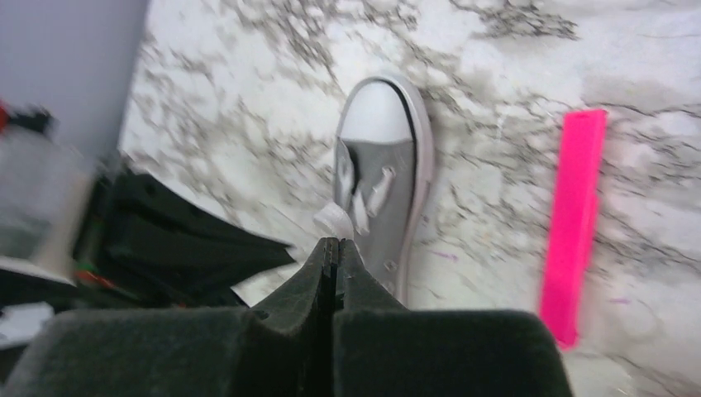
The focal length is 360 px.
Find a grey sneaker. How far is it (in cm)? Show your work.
Pixel: (383, 174)
Endpoints: (335, 176), (426, 195)
Size in pixels = √((426 - 335)² + (195 - 176)²) = 93 px
Actual size ≈ 7.6 cm
Depth = focal length · actual size / size in pixels = 360 · 7.6 / 93 = 29.4 cm
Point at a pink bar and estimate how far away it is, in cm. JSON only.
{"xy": [575, 206], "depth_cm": 23.2}
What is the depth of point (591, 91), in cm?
24.0
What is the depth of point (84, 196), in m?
0.18
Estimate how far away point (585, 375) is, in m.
0.25
